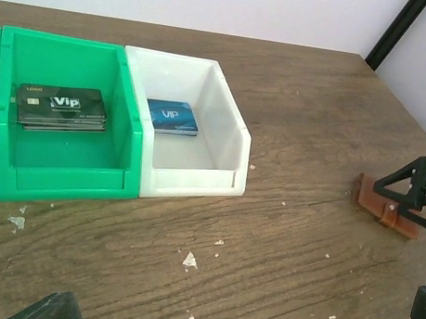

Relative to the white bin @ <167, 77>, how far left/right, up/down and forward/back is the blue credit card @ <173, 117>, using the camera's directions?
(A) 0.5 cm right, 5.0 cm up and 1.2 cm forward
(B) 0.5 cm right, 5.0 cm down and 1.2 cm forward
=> (B)
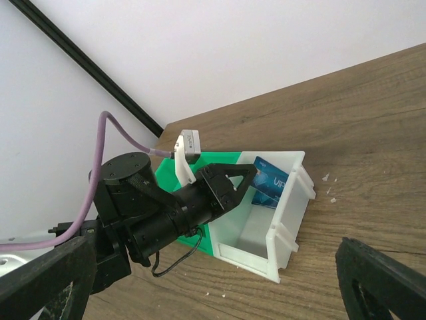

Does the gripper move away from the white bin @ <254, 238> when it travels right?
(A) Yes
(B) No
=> (B)
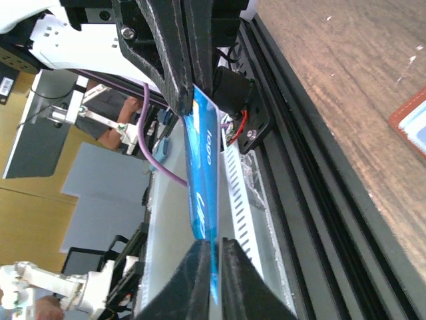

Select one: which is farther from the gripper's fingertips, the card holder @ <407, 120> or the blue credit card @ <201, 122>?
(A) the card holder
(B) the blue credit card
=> (A)
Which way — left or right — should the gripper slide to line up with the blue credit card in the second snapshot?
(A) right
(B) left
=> (A)
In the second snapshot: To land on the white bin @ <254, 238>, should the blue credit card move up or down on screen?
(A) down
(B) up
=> (A)
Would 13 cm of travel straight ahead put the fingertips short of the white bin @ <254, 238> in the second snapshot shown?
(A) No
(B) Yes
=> (B)
